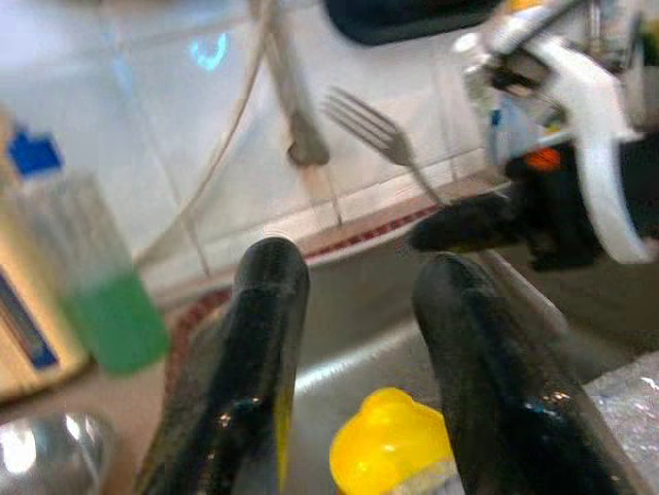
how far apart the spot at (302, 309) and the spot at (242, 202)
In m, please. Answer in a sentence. It's about 0.459 metres.
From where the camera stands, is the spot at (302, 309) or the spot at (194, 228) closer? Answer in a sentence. The spot at (302, 309) sits closer.
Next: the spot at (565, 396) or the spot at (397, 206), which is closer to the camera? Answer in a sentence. That would be the spot at (565, 396).
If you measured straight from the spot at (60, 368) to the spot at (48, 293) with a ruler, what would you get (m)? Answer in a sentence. It comes to 0.063 metres.
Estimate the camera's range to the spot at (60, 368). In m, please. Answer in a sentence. I'd say 0.330 metres.
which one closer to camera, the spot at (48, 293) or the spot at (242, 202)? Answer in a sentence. Pretty sure it's the spot at (48, 293).
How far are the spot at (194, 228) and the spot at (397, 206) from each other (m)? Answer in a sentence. It comes to 0.275 metres.
